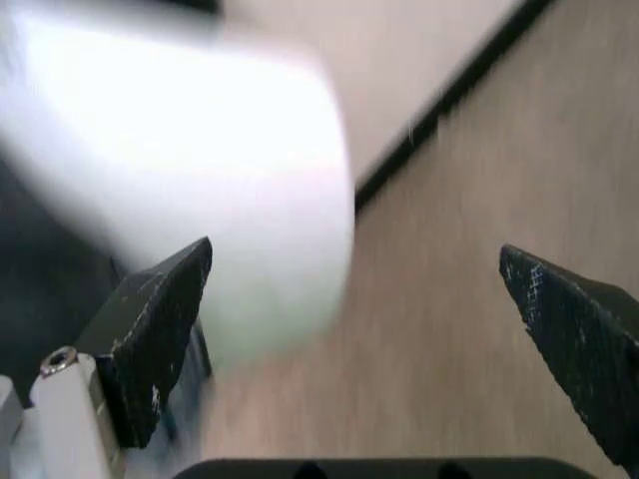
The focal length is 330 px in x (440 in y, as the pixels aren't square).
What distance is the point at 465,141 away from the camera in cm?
60.1

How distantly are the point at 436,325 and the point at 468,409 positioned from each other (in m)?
0.107

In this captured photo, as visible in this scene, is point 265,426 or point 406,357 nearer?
point 406,357

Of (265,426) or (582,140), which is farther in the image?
(265,426)

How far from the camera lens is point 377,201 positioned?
2.310 feet

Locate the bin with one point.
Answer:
(200, 200)

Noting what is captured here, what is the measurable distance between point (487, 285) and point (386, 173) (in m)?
0.279

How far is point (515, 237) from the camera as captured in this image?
0.487 metres

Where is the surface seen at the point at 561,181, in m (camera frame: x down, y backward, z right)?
(-0.064, -0.468, 0.362)

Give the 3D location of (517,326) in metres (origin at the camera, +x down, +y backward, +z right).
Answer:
(0.091, -0.444, 0.282)

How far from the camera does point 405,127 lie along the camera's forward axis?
646mm

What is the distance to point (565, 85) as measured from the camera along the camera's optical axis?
1.660 ft

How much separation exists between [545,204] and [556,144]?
78 mm

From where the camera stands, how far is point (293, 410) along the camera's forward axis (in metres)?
0.678

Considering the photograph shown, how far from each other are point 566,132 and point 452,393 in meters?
0.343

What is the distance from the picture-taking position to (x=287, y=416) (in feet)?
2.251

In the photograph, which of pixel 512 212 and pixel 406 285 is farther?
pixel 406 285

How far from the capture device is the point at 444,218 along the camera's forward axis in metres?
0.584
